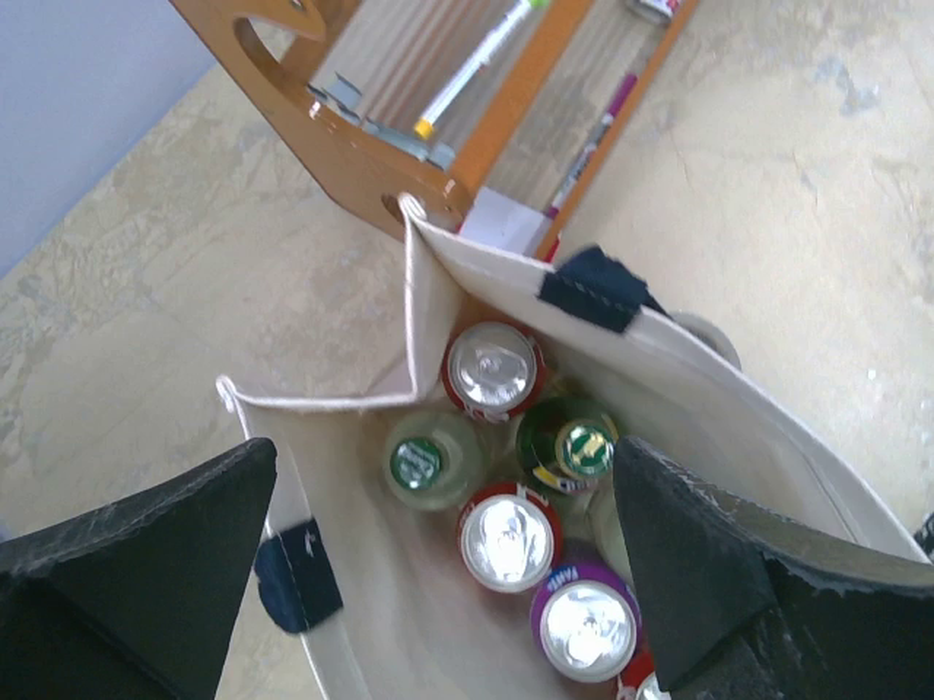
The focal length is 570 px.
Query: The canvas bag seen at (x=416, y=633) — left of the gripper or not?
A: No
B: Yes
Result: B
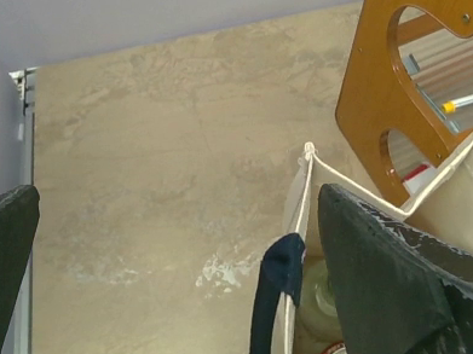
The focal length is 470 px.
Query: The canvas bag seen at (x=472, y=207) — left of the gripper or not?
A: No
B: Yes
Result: A
